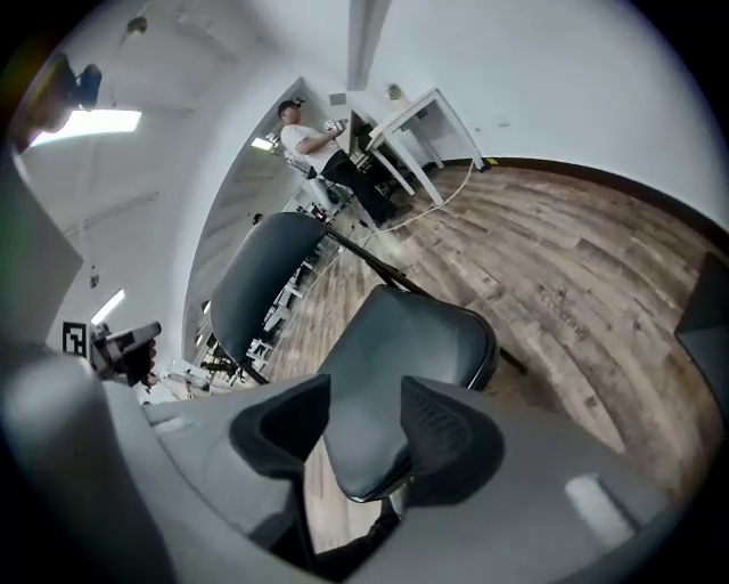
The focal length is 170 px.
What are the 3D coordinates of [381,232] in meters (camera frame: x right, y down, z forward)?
(0.186, -0.720, 1.993)

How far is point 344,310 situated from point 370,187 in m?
1.37

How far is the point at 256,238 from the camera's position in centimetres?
40.9

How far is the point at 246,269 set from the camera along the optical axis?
1.305 ft

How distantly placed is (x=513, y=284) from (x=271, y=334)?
161.88 inches

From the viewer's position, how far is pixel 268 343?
310.6 centimetres

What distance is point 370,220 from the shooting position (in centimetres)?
261.7

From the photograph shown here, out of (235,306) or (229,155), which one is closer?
(235,306)

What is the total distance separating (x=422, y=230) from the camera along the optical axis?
4.308ft

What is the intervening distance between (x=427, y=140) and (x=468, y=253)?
1.67 m

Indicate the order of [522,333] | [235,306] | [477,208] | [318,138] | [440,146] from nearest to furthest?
[235,306] < [522,333] < [477,208] < [318,138] < [440,146]

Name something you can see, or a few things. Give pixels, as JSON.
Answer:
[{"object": "seat", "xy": [403, 341]}]

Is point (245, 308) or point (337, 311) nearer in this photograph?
point (245, 308)

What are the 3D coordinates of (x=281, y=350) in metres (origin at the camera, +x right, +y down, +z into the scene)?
(-1.271, 0.894, 2.381)

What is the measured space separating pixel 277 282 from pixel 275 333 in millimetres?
3527

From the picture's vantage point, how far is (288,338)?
244.7 centimetres

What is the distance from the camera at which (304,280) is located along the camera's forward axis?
157.67 inches

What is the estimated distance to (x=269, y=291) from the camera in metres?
0.42
